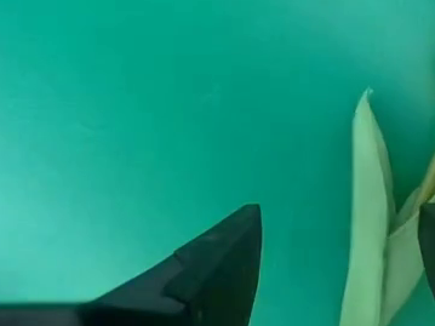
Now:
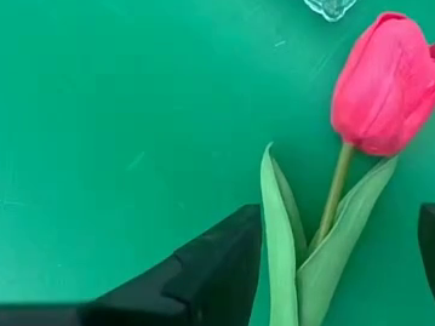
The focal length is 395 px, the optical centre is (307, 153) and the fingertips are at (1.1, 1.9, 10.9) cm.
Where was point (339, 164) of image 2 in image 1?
out of view
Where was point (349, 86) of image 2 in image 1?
out of view
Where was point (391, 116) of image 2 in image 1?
out of view
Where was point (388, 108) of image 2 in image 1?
out of view
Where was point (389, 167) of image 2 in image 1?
out of view
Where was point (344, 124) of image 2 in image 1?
out of view
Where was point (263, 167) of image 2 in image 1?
[357, 117]
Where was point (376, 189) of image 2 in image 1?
out of view
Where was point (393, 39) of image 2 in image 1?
out of view
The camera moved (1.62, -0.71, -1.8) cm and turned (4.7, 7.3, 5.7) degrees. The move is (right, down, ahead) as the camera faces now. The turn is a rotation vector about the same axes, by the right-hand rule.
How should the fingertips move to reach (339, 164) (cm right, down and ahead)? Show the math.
Same point in image 1: out of view, so can't triangulate
Estimated depth ≈ 14.2 cm
Right of the camera = (x − centre x) × depth ÷ focal length = (339 − 307) × 14.2 ÷ 395 = 1.2 cm
Down from the camera = (y − centre y) × depth ÷ focal length = (164 − 153) × 14.2 ÷ 395 = 0.4 cm
Offset = (right, down, depth) − fingertips = (1.2, 0.4, 14.2) − (1.1, 1.9, 10.9) = (0.1, -1.5, 3.3) cm
If I closed now, would that point be between the fingertips? no
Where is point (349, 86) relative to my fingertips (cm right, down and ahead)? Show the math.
Same point in image 1: out of view, so can't triangulate
Estimated depth ≈ 12.9 cm
Right of the camera = (x − centre x) × depth ÷ focal length = (349 − 307) × 12.9 ÷ 395 = 1.4 cm
Down from the camera = (y − centre y) × depth ÷ focal length = (86 − 153) × 12.9 ÷ 395 = -2.2 cm
Offset = (right, down, depth) − fingertips = (1.4, -2.2, 12.9) − (1.1, 1.9, 10.9) = (0.3, -4.1, 2.0) cm
If I closed now, would that point be between the fingertips? no
